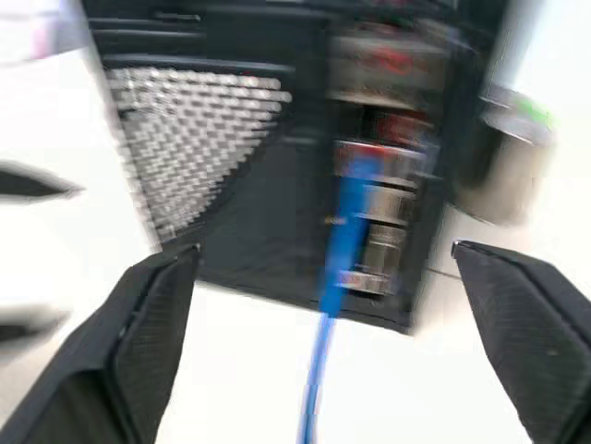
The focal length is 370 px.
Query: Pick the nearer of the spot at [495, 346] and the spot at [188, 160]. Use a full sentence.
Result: Of the spot at [495, 346] and the spot at [188, 160], the lower depth value goes to the spot at [495, 346].
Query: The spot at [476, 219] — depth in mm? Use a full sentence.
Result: Measured from the camera, the spot at [476, 219] is 309 mm away.
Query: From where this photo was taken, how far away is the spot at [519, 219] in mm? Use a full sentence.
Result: The z-distance from the camera to the spot at [519, 219] is 309 mm.
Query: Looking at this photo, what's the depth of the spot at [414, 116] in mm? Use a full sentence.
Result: The distance from the camera to the spot at [414, 116] is 160 mm.
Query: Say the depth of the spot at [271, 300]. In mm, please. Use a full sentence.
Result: The camera's distance to the spot at [271, 300] comes out to 268 mm.
